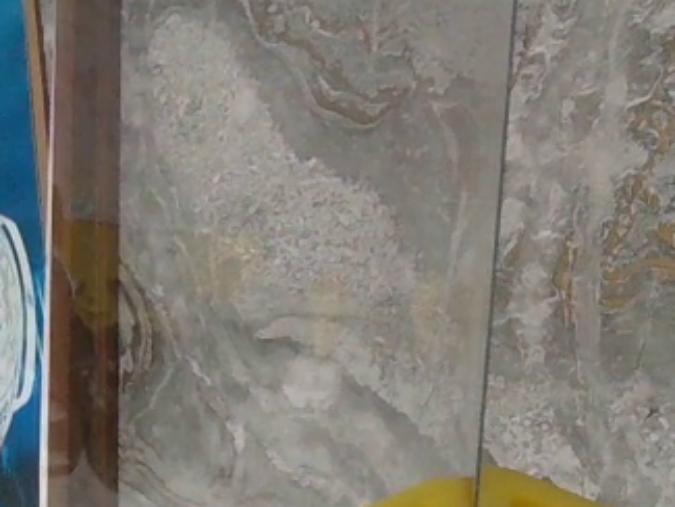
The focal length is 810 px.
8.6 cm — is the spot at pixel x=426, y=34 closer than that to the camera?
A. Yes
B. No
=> B. No
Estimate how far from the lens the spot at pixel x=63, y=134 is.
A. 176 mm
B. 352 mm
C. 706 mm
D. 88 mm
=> B. 352 mm
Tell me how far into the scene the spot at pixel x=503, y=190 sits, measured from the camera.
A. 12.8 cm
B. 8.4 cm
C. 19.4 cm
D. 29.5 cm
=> C. 19.4 cm
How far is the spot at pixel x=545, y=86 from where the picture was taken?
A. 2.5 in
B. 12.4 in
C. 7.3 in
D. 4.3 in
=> C. 7.3 in
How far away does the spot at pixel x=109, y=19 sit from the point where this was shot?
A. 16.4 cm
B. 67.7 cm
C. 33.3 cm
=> C. 33.3 cm
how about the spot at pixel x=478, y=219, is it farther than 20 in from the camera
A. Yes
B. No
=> B. No
